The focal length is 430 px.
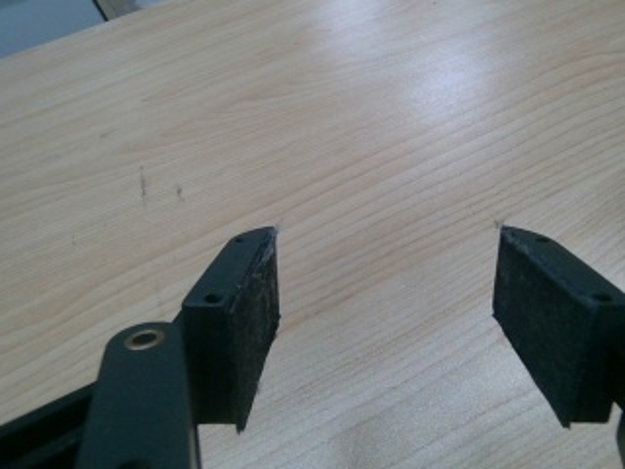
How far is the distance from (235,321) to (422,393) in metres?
0.11

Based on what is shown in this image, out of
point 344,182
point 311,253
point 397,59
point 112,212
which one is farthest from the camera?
point 397,59

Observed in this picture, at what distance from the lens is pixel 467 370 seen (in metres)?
0.16

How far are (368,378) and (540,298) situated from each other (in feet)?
0.32

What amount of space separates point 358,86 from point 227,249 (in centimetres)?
22.2

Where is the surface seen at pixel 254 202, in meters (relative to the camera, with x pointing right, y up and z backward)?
(-0.031, 0.018, -0.238)

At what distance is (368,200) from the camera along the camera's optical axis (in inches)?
8.71

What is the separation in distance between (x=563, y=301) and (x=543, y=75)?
0.23 meters

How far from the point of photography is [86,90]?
1.179ft

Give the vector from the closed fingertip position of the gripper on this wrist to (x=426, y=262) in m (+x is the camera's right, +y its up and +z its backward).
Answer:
(0.034, -0.006, -0.078)

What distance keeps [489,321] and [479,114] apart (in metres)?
0.13

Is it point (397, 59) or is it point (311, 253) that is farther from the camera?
point (397, 59)

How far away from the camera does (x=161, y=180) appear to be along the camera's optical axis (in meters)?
0.27

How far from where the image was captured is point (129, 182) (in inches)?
10.71

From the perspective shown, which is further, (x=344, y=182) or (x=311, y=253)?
(x=344, y=182)

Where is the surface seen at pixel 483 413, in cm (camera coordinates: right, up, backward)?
(6.1, -6.4, -14.7)

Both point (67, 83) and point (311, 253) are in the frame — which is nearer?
point (311, 253)

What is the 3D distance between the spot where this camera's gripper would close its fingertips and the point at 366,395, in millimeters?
73

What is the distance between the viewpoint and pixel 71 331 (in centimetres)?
21.1

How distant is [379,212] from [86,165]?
204mm

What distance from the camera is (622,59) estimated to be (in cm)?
24.6

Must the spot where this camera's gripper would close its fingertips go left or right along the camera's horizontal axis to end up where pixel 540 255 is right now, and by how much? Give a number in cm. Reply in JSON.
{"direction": "right", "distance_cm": 2.8}

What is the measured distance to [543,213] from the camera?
19.2 cm

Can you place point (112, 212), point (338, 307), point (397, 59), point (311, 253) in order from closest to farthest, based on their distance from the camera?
1. point (338, 307)
2. point (311, 253)
3. point (112, 212)
4. point (397, 59)

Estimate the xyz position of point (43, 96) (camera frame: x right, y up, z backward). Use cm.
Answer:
(-22.4, 11.5, -37.0)

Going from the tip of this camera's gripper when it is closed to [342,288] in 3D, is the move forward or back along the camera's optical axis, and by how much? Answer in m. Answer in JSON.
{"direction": "forward", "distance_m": 0.080}

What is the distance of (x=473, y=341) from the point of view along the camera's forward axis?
0.536 ft
